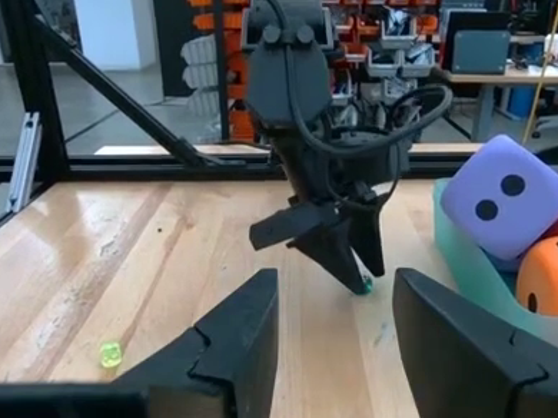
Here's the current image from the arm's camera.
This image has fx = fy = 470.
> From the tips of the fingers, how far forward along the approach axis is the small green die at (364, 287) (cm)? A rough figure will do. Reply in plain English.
In the pointing direction, the distance still to close between the jaws and the small green die at (364, 287) is 27 cm.
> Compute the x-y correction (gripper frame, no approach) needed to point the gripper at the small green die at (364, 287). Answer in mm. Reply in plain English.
In the gripper's own frame, pointing the fingers straight at the small green die at (364, 287) calls for a shift of 56 mm right and 157 mm down.
